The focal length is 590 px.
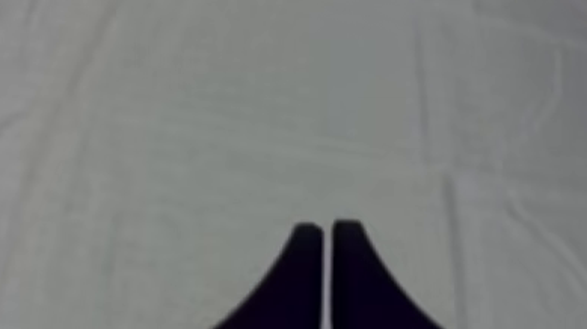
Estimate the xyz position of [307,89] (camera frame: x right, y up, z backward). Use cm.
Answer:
(0.9, 4.8, -37.6)

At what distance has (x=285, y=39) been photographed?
0.403 meters

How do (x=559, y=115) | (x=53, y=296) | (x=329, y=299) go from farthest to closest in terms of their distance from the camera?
(x=559, y=115) → (x=53, y=296) → (x=329, y=299)

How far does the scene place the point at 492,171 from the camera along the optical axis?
0.358m

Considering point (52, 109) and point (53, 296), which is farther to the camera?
point (52, 109)

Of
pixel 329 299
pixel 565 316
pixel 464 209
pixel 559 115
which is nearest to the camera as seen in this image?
pixel 329 299

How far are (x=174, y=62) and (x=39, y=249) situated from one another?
155mm

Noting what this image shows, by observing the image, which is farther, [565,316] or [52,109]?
[52,109]

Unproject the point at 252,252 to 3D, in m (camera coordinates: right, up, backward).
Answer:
(-0.021, -0.044, -0.294)

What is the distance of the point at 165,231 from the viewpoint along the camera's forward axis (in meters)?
0.295

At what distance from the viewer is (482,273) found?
309mm

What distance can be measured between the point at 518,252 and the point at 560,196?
0.062 m

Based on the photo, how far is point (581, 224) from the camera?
34.1 cm

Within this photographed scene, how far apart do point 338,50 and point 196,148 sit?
133 mm

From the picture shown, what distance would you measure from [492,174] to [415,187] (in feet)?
0.183

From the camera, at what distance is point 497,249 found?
0.320 metres

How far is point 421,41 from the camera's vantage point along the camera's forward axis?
426mm

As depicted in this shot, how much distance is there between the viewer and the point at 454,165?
35.5cm

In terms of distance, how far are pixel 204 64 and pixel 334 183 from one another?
0.120 meters

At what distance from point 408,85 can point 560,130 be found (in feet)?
0.387

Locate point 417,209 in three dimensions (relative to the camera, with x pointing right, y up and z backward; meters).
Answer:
(0.070, -0.026, -0.331)

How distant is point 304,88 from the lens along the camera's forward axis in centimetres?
37.7

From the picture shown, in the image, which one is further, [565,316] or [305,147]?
[305,147]
